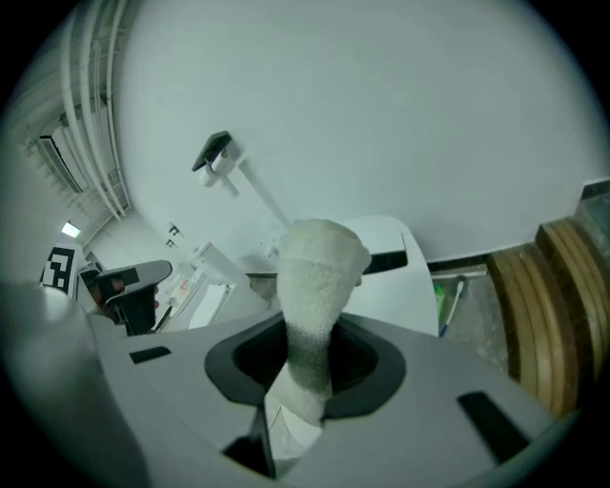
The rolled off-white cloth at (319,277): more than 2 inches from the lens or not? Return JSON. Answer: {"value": true}
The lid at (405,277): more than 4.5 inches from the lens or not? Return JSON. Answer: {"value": true}
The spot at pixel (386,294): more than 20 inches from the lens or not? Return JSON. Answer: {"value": false}
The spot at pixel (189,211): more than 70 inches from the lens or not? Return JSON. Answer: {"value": false}
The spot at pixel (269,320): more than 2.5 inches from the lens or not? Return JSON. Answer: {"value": true}
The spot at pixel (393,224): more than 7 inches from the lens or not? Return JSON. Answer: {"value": true}
